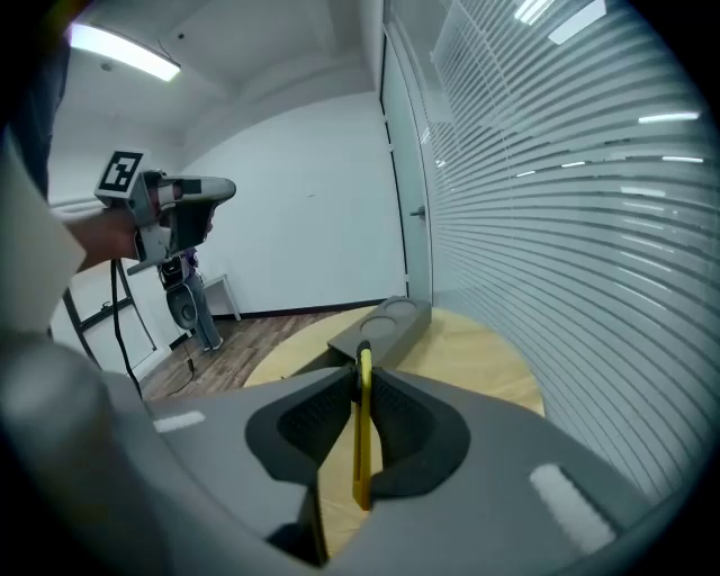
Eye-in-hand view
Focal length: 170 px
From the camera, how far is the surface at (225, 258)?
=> 1.98 m
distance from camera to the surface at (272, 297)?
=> 2.14 m
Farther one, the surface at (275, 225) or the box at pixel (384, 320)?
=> the surface at (275, 225)
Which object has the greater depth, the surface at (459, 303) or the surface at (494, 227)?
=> the surface at (459, 303)
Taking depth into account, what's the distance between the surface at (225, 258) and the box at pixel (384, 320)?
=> 2.57 m
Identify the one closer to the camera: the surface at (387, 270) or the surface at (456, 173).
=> the surface at (456, 173)
